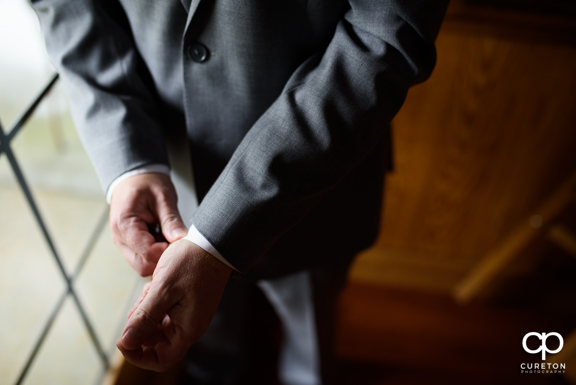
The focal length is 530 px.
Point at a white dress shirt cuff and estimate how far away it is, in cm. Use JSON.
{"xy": [136, 172], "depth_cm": 69.8}
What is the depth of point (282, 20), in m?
0.658
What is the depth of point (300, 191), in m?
0.635
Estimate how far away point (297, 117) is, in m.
0.628
